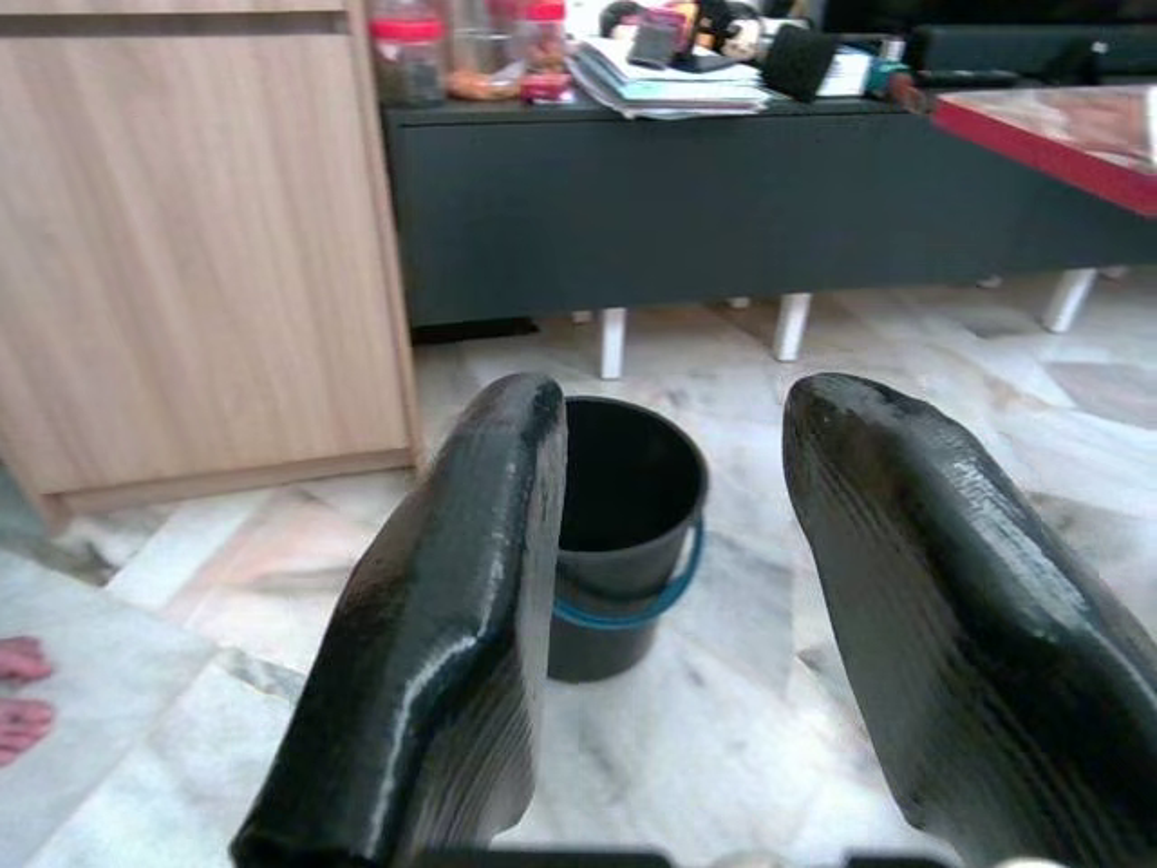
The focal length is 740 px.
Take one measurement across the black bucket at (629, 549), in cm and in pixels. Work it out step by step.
Actual size ≈ 32.6 cm
Edge pixels: (621, 672), (639, 406)
Apparent size = √((639 - 621)² + (672 - 406)²) = 267 px
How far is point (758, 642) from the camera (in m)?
0.96
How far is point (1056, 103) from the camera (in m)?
0.49
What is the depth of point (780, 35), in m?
1.16
